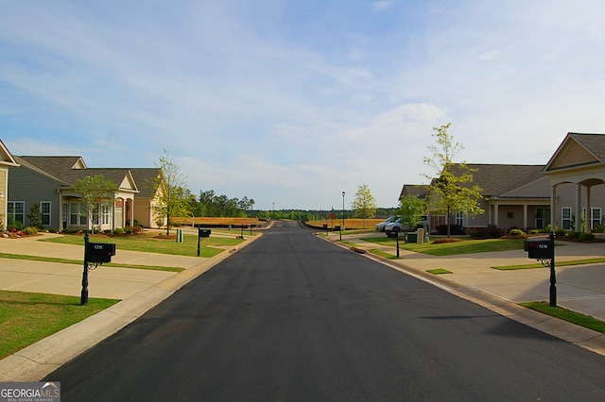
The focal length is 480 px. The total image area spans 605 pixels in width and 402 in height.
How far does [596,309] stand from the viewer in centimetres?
963

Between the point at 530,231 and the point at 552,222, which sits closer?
the point at 552,222

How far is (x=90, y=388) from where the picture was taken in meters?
5.42

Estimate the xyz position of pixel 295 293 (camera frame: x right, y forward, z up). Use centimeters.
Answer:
(-18, 1236, -236)

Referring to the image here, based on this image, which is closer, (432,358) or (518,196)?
(432,358)

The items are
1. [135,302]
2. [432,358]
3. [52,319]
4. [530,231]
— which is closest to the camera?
[432,358]

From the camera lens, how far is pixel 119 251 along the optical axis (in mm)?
22266

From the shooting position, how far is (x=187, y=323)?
28.8 feet

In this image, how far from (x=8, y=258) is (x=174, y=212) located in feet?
63.6

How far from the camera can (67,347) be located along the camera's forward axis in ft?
23.1

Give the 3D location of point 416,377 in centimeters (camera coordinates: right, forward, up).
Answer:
(135, 574, -210)

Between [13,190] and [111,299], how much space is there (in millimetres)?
30381

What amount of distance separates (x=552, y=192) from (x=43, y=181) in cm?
3489

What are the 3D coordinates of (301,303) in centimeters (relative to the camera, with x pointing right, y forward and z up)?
(-3, 1083, -230)

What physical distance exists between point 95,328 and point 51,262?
9.44 m

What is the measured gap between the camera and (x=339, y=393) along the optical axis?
17.1 feet

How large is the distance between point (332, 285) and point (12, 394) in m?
9.36

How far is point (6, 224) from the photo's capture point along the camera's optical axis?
2606 centimetres

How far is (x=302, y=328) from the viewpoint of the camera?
27.1 feet

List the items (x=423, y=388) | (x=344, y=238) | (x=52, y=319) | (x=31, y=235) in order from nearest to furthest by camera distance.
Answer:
(x=423, y=388) → (x=52, y=319) → (x=31, y=235) → (x=344, y=238)

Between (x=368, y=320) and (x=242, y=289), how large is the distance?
16.0 feet

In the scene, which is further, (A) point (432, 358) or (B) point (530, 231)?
(B) point (530, 231)

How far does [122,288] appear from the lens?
12.1m
